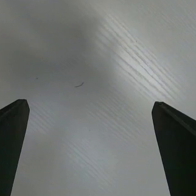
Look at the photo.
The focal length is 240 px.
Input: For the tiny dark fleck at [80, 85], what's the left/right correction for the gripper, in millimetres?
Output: 10 millimetres left
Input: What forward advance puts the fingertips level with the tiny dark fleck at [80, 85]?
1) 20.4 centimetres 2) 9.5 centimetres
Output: 2
